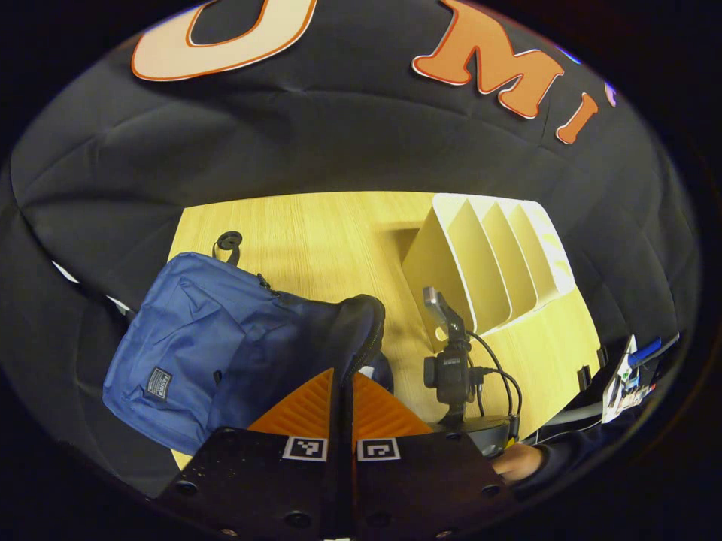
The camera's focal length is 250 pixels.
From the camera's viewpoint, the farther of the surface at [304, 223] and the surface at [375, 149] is the surface at [304, 223].
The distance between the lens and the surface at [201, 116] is 10 inches.
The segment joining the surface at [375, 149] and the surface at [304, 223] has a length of 10 inches.
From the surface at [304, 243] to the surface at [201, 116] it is 15 inches.
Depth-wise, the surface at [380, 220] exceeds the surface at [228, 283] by 12 inches.
